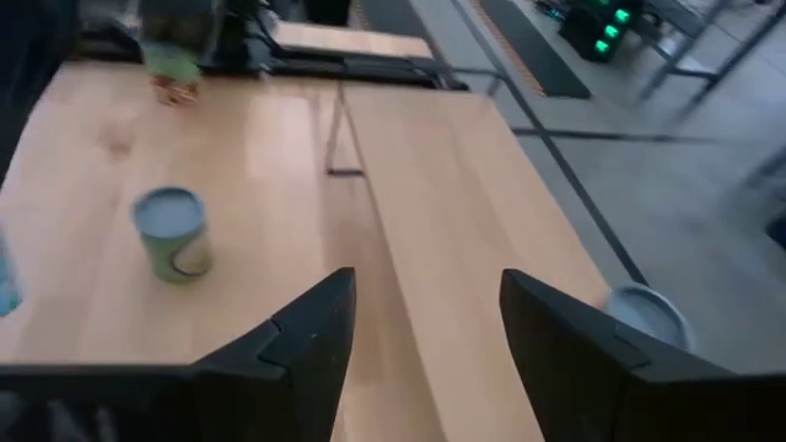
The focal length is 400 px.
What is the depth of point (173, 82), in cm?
56.6
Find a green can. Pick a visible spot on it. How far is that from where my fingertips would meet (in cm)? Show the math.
Where the fingertips would meet: pixel (430, 286), depth ≈ 10.9 cm
Green can: pixel (170, 219), depth ≈ 37.7 cm
Forward = object depth − fingertip depth = 37.7 − 10.9 = 26.8 cm
Right of the fingertips ≈ -22.2 cm
Down from the fingertips ≈ -1.8 cm
Straight-line distance = √(forward² + right² + down²) = √(26.8² + (-22.2)² + (-1.8)²) = 34.8 cm
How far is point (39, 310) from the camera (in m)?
0.377
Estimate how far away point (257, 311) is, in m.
0.424
